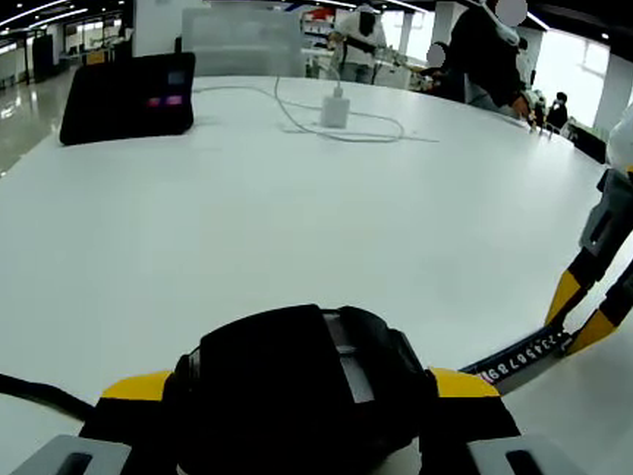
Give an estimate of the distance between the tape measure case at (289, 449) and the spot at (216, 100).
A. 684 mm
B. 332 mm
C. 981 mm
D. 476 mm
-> A.
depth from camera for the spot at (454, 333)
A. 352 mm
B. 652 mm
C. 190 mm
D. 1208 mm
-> C.
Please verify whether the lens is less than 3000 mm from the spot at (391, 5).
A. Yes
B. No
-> B.
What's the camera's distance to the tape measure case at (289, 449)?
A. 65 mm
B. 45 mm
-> A.
